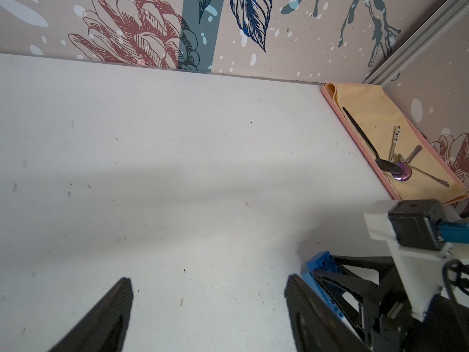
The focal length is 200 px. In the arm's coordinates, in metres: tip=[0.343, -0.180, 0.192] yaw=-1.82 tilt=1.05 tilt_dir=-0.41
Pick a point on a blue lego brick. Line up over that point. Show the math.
Blue lego brick: pixel (322, 262)
Spot straight below the gripper: (168, 296)
Offset right in the image ≈ 0.193 m
Offset up in the image ≈ 0.036 m
Image right, in the arm's axes = (cos(yaw), sin(yaw)) = (cos(-1.82), sin(-1.82)) = (-0.247, -0.969)
Image up, in the arm's axes = (-sin(yaw), cos(yaw)) = (0.969, -0.247)
Move = offset right × image right + offset up × image up = 0.193 × (-0.247, -0.969) + 0.036 × (0.969, -0.247) = (-0.013, -0.196) m
New position = tip + move = (0.343, -0.180) + (-0.013, -0.196) = (0.330, -0.376) m
Length of the move = √((-0.013)² + (-0.196)²) = 0.196 m
Lined up to begin with (within 0.02 m)? 0.196 ≥ 0.02, so no
